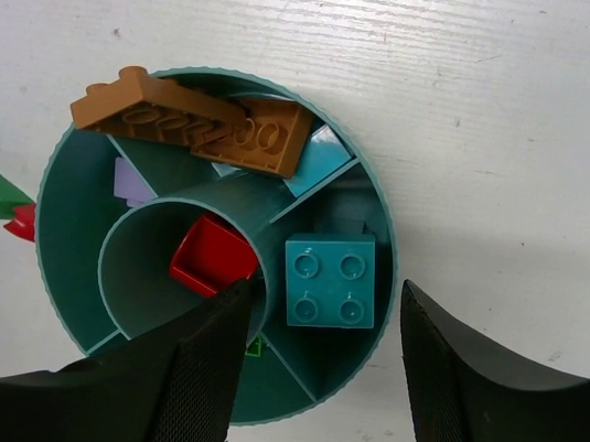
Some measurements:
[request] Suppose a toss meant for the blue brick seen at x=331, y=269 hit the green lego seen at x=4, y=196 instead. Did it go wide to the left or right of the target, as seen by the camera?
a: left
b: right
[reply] a
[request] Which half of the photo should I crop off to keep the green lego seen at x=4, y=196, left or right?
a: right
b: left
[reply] a
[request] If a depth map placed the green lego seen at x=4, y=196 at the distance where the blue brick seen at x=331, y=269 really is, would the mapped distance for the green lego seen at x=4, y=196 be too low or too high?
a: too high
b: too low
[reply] b
